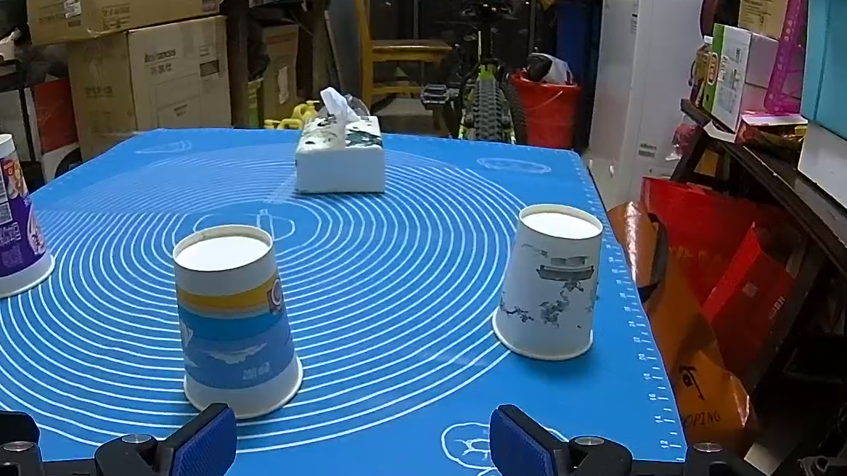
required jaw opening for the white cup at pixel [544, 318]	0.058 m
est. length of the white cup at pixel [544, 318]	0.096 m
